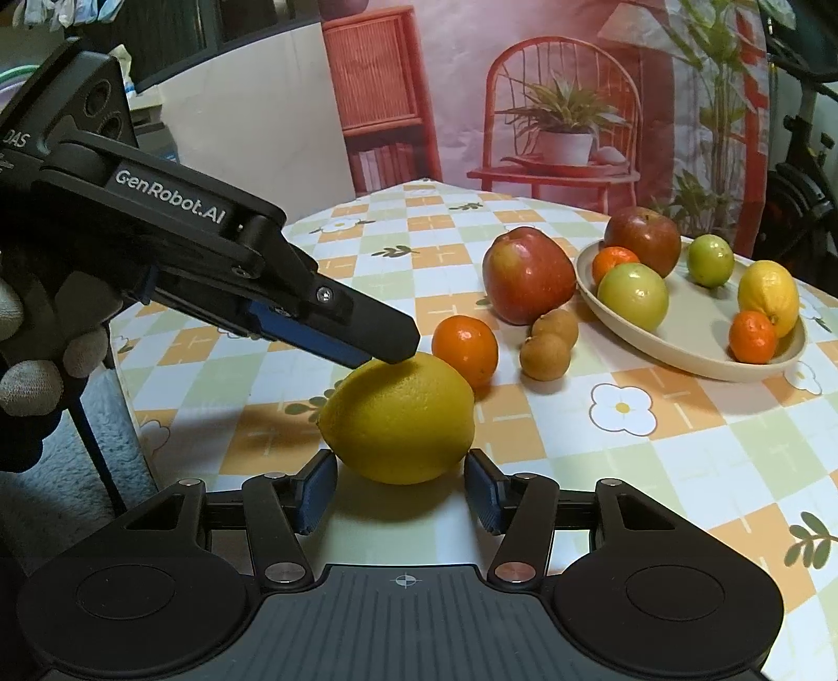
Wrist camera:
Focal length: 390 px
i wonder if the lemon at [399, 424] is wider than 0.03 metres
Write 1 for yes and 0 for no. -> 1
